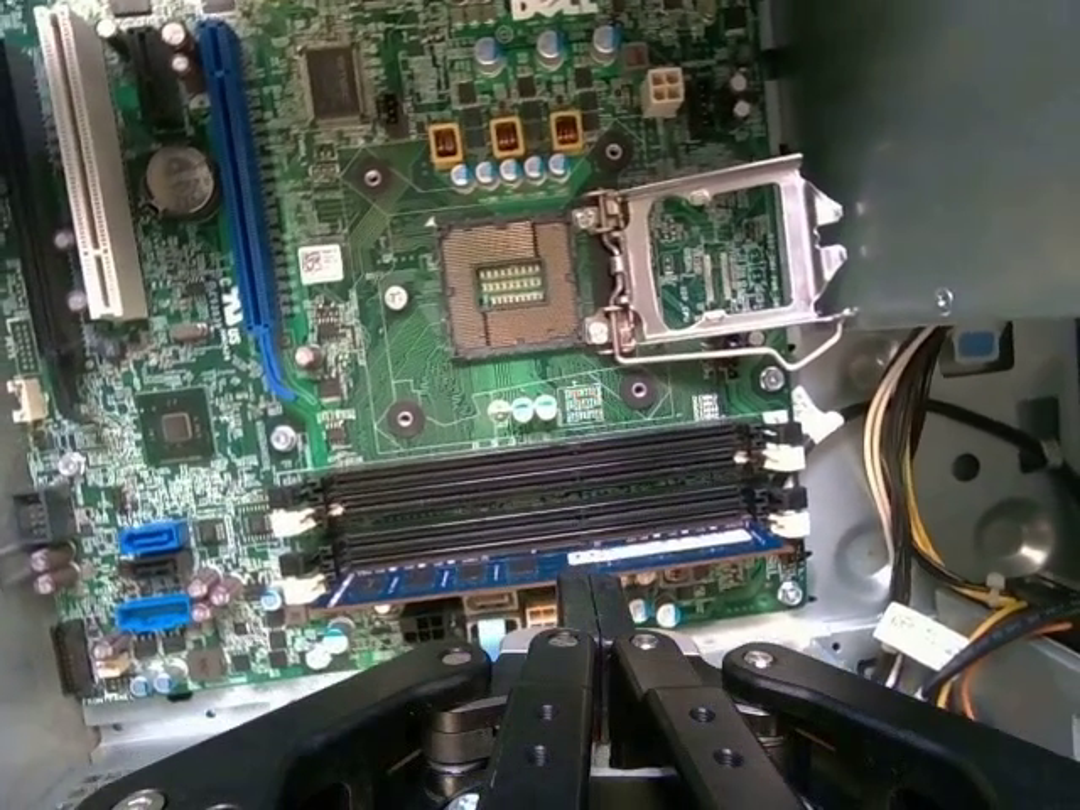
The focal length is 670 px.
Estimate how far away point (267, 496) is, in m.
0.212
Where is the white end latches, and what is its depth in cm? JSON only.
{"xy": [785, 454], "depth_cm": 19.9}
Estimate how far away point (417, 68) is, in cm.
20.1
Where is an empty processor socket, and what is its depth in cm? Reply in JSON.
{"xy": [507, 284], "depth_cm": 20.8}
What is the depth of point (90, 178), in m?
0.186
